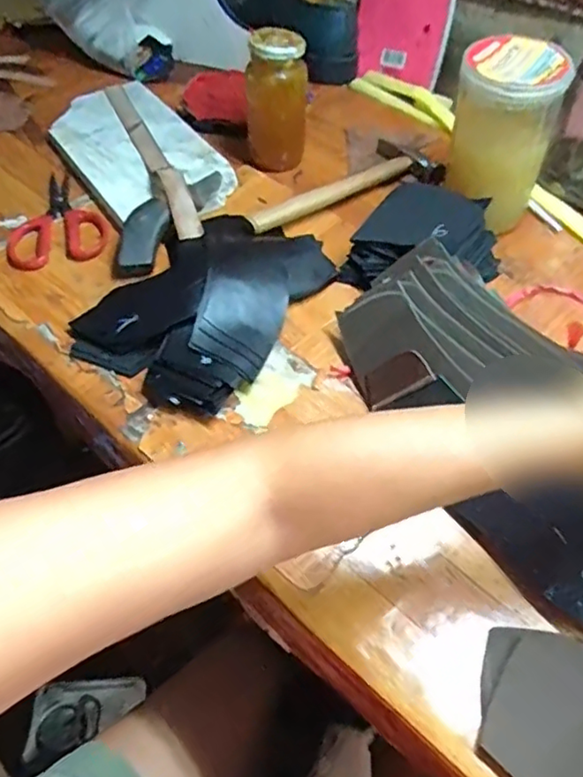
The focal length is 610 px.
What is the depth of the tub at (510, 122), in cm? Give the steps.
Edge pixels: (559, 45), (491, 231)
Physical size ≈ 19.9 cm
Size in the image = sqrt((559 - 491)^2 + (231 - 45)^2) = 198 px
Distance = focal length * physical size / size in the image = 610 * 19.9 / 198 = 61.3 cm
